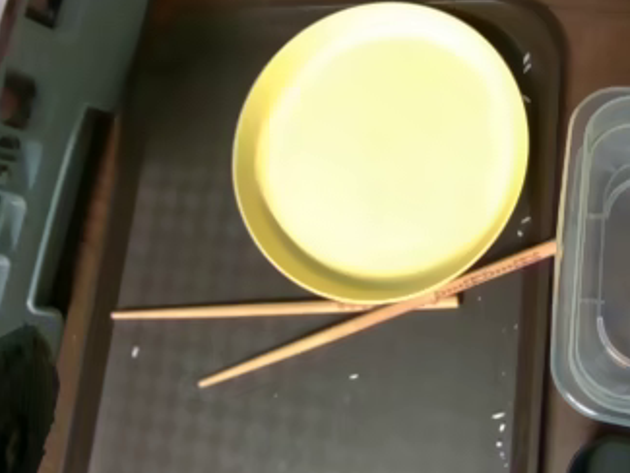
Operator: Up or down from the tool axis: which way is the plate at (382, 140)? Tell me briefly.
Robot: Move down.
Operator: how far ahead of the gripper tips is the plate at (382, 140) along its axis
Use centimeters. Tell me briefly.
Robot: Estimated 29.1 cm.
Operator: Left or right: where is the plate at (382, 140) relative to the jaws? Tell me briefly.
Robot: Right!
